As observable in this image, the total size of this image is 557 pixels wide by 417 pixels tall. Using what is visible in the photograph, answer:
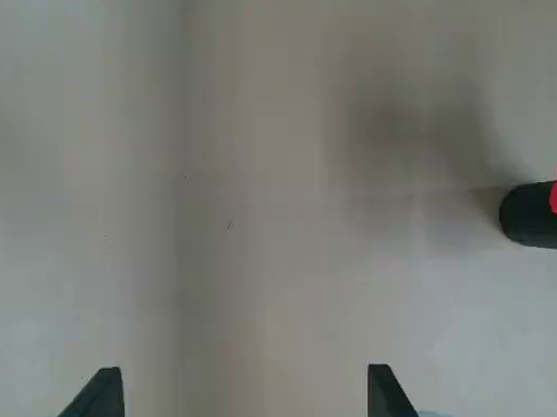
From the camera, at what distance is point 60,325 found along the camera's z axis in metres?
0.631

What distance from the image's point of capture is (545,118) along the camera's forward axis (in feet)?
2.129

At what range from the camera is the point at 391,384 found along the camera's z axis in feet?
0.395

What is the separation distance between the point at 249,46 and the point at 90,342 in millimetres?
520

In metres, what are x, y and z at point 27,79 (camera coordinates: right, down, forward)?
(-0.389, -0.200, 0.640)

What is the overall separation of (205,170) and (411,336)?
40.8 cm

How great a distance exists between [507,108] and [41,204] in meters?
0.736

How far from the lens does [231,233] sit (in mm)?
639

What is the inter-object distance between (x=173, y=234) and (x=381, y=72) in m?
0.406

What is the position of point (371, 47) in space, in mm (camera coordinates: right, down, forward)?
(144, -248, 648)

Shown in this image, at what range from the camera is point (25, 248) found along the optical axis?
633 mm

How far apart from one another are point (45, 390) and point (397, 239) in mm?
596

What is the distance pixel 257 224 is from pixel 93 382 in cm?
51.2

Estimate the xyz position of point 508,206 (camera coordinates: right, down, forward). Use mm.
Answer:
(344, -3, 625)

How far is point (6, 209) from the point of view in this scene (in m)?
0.635

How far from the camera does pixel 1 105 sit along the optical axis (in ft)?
2.094

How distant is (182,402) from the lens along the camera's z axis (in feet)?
2.071

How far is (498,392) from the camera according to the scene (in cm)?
63.7
